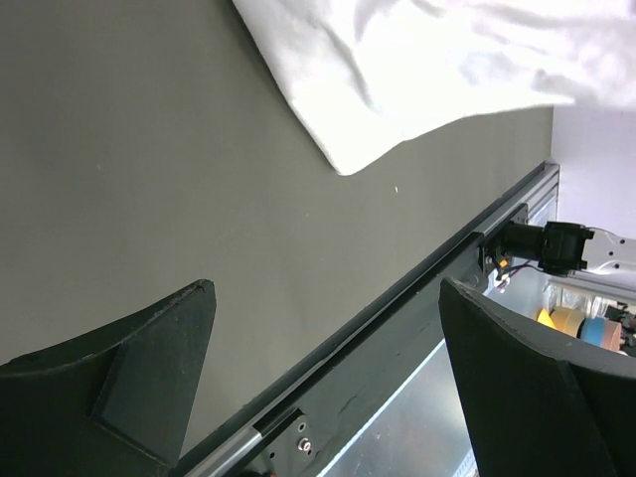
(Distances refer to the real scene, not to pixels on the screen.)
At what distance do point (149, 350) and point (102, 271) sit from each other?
0.183 metres

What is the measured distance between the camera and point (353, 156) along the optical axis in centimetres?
36.3

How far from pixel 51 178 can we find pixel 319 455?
387 mm

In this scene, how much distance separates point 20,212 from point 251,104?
169 mm

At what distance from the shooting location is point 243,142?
0.304m

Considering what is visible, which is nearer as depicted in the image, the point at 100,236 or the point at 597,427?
the point at 597,427

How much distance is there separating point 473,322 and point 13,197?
239mm

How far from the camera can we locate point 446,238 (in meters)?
0.573

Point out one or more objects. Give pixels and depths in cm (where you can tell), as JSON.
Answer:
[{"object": "white shirt", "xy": [428, 70]}, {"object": "metal rail", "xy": [397, 298], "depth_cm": 52.0}]

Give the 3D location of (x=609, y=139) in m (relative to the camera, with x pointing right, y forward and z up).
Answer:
(0.593, 0.795, 0.206)

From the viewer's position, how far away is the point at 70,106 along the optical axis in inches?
8.66

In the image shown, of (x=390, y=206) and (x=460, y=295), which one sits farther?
(x=390, y=206)

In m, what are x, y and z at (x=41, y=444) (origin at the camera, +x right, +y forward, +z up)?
(-0.046, 0.063, -0.034)

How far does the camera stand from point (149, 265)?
0.270m

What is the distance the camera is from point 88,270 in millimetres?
243

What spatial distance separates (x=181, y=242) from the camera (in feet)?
0.930

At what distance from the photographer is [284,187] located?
34.1cm
